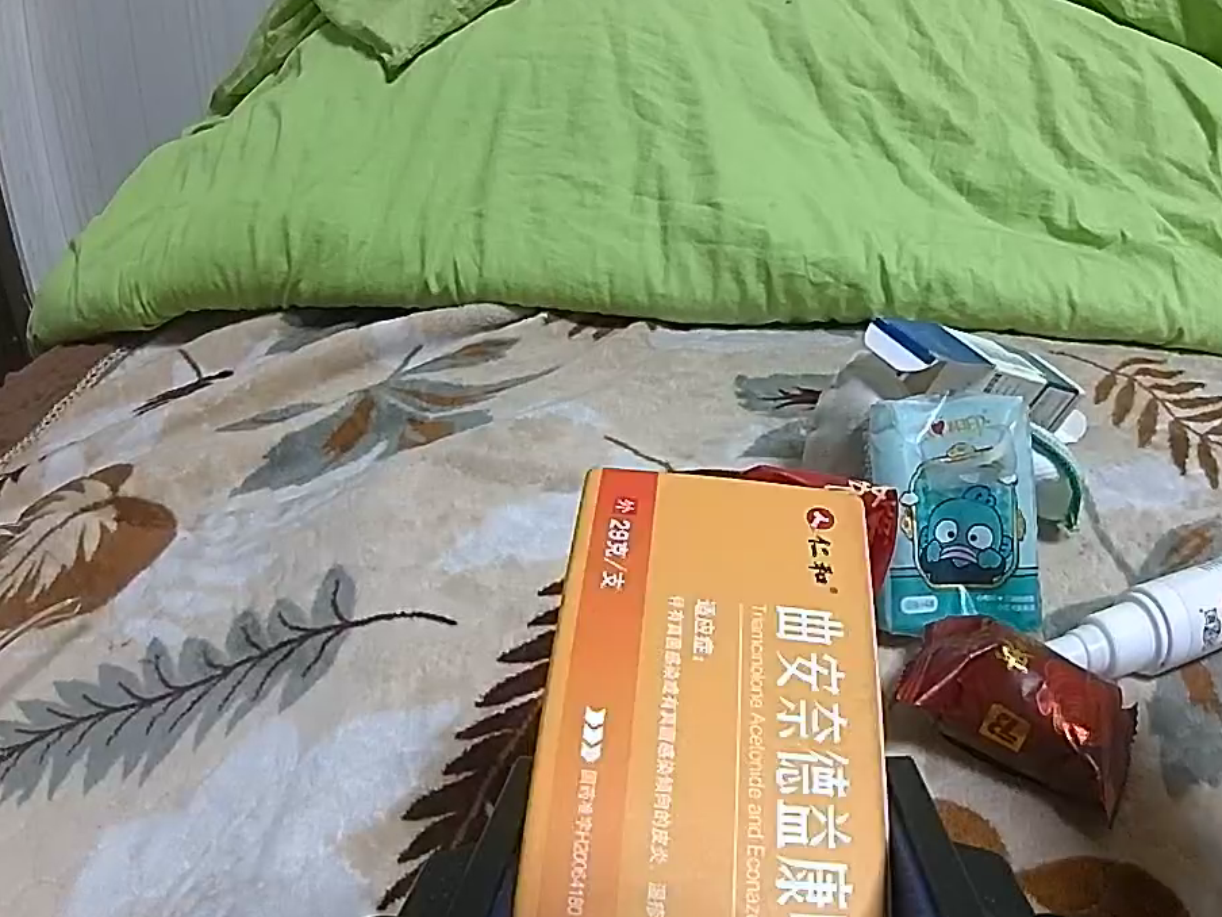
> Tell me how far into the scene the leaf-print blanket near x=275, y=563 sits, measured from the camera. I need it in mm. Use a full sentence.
The leaf-print blanket near x=275, y=563 appears at a camera distance of 281mm.
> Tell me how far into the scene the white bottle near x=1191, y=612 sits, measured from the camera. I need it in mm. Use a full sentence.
The white bottle near x=1191, y=612 appears at a camera distance of 233mm.
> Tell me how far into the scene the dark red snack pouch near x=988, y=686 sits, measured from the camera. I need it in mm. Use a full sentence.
The dark red snack pouch near x=988, y=686 appears at a camera distance of 207mm.
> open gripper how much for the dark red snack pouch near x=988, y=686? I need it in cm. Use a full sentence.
Edge to edge, the dark red snack pouch near x=988, y=686 spans 3.3cm.
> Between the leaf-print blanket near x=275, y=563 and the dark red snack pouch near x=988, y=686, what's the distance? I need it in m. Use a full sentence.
The straight-line distance between the leaf-print blanket near x=275, y=563 and the dark red snack pouch near x=988, y=686 is 0.250m.
